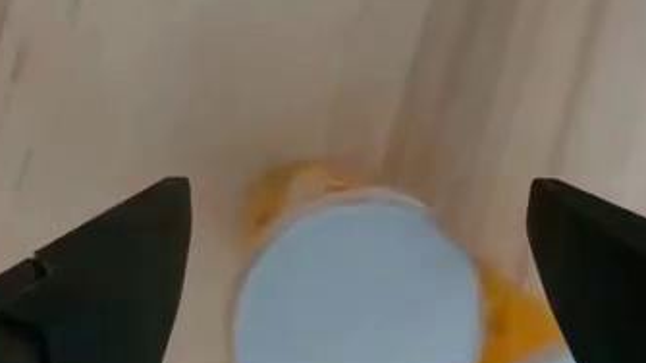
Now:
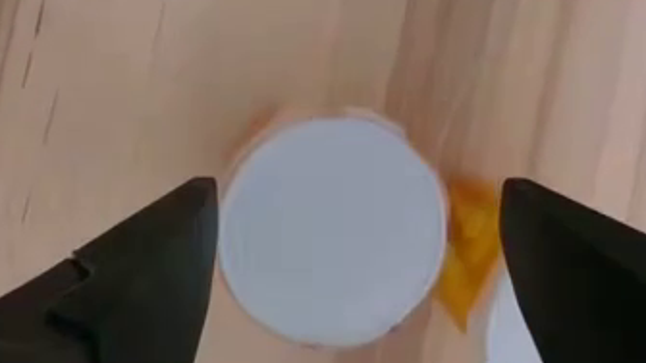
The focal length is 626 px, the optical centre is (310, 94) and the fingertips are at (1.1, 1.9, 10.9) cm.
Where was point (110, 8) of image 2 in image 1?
[96, 56]
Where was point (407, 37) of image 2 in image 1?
[410, 104]
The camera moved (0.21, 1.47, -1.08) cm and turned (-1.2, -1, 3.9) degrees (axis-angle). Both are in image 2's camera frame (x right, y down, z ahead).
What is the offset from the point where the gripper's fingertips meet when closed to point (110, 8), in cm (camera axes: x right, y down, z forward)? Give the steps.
In image 1: (96, 56)
Lens distortion: small
Without the rotation = (96, 56) rotated by (1.2, 1, -3.9) degrees = (105, 57)
Shift in y = 57 − 8 = 49 px
Pixels from centre = 57 − 94 = -37 px
Depth = (focal length × move down − pixels from centre × move ahead) ÷ shift = (626 × 1.47 − (-37) × (-1.08)) ÷ 49 = (920.22 − 39.96) ÷ 49 = 880.26 ÷ 49 = 18.0 cm
Right of the camera = (x − centre x) × depth ÷ focal length = (110 − 310) × 18.0 ÷ 626 = -5.8 cm
Down from the camera = (y − centre y) × depth ÷ focal length = (8 − 94) × 18.0 ÷ 626 = -2.5 cm
From the fingertips = (right, down, depth) − fingertips = (-5.8, -2.5, 18.0) − (1.1, 1.9, 10.9) = (-6.9, -4.4, 7.1) cm
Between the fingers? no
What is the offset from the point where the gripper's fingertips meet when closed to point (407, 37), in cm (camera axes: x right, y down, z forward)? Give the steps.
In image 1: (410, 104)
Lens distortion: small
Without the rotation = (410, 104) rotated by (1.2, 1, -3.9) degrees = (421, 84)
Shift in y = 84 − 37 = 47 px
Pixels from centre = 84 − 94 = -10 px
Depth = (focal length × move down − pixels from centre × move ahead) ÷ shift = (626 × 1.47 − (-10) × (-1.08)) ÷ 47 = (920.22 − 10.8) ÷ 47 = 909.42 ÷ 47 = 19.3 cm
Right of the camera = (x − centre x) × depth ÷ focal length = (407 − 310) × 19.3 ÷ 626 = 3.0 cm
Down from the camera = (y − centre y) × depth ÷ focal length = (37 − 94) × 19.3 ÷ 626 = -1.8 cm
From the fingertips = (right, down, depth) − fingertips = (3.0, -1.8, 19.3) − (1.1, 1.9, 10.9) = (1.9, -3.7, 8.4) cm
Between the fingers? no
